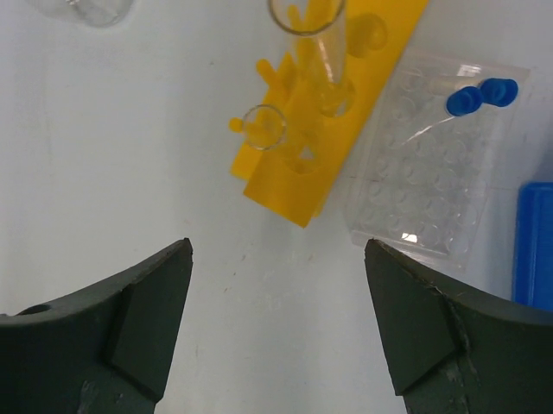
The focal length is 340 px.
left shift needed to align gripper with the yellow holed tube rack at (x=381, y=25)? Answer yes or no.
No.
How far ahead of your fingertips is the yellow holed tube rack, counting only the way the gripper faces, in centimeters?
9.2
